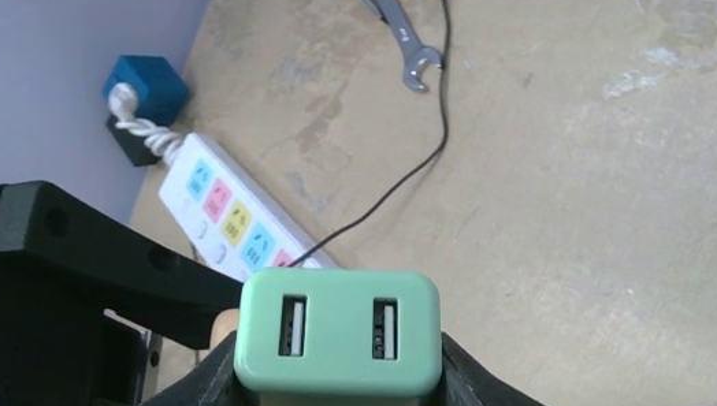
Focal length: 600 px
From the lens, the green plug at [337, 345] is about 0.11 metres away.
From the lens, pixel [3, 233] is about 0.15 metres away.
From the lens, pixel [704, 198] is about 0.30 metres away.
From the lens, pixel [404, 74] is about 0.45 metres away.
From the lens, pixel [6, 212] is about 0.15 metres away.
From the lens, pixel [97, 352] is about 0.18 metres away.
